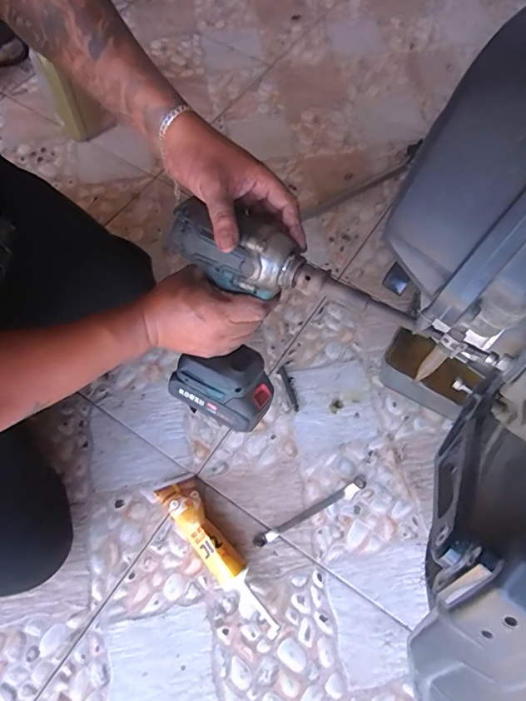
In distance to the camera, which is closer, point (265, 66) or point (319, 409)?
point (319, 409)

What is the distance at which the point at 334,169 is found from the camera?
2.928 feet

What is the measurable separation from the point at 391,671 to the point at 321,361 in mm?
410

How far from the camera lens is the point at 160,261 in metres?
0.788

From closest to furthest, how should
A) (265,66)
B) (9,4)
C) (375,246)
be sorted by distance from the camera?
(9,4), (375,246), (265,66)

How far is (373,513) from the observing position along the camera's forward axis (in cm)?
63.1

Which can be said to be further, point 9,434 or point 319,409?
point 319,409

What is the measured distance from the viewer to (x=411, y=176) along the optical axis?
272mm

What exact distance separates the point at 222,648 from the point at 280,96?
98.2 cm

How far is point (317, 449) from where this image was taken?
67.1 cm

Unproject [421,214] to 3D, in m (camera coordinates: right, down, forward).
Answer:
(0.092, -0.079, 0.270)

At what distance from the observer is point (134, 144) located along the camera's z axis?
3.056 ft

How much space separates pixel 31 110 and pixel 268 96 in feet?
1.597

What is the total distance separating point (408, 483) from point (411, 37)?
1.012m

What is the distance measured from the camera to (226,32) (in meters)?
1.069

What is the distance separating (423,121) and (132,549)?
0.943 m

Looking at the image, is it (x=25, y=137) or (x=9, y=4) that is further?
(x=25, y=137)

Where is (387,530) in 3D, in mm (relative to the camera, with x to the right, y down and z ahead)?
(166, 241, 622)

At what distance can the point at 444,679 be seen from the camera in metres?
0.282

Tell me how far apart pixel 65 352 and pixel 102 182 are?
561mm

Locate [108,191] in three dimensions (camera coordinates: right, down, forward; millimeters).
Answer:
(-286, -294, 863)

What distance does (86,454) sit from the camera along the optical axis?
0.661 meters

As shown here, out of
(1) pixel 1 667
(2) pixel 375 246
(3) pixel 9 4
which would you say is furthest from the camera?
(2) pixel 375 246
